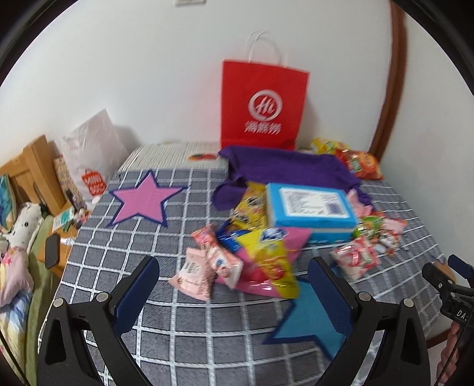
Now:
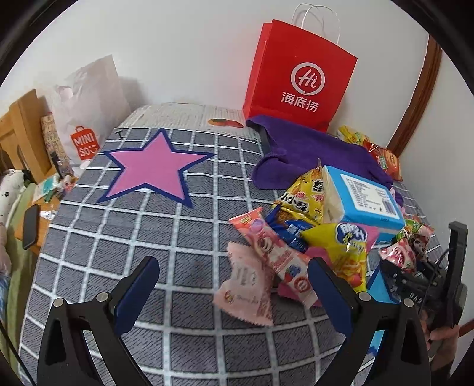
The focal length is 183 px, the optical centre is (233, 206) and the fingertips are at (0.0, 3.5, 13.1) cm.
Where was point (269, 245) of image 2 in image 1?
[208, 247]
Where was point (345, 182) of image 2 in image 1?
[282, 194]
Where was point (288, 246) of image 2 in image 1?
[221, 247]
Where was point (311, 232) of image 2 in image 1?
[242, 237]
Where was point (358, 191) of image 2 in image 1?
[294, 201]
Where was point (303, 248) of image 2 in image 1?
[235, 249]
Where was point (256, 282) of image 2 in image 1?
[198, 272]
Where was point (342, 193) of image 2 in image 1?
[275, 204]
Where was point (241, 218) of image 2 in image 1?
[198, 231]
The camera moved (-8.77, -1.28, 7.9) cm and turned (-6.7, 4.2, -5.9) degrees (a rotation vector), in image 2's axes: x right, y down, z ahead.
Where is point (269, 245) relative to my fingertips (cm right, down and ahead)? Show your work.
In image 1: (208, 247)
Lens distortion: small
With the camera's turn undone = (208, 247) rotated by (6.7, -4.2, 5.9) degrees = (192, 222)
Parallax in x = 192 - 269 = -77 px
Pixels from centre = 192 - 233 = -41 px
Depth = (focal length * move right - pixels from centre * move ahead) / parallax = (183 * (-8.77) - (-41) * 7.9) / (-77) = (-1604.91 - (-323.9)) / (-77) = -1281.01 / (-77) = 16.6 cm
Right of the camera ~ 3.3 cm
Down from the camera ~ 3.7 cm
Offset = (right, down, depth) - fingertips = (3.3, 3.7, 16.6) - (0.0, 3.5, 13.1) = (3.3, 0.2, 3.5) cm
Would the fingertips close on that exact spot? no
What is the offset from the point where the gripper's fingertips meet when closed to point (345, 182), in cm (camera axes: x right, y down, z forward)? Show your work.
In image 1: (282, 194)
Lens distortion: too large to triangulate
Estimated depth ~ 21.1 cm
Right of the camera ~ 15.1 cm
Down from the camera ~ -3.2 cm
Offset = (right, down, depth) - fingertips = (15.1, -3.2, 21.1) - (0.0, 3.5, 13.1) = (15.1, -6.7, 8.0) cm
Would the fingertips close on that exact spot? no
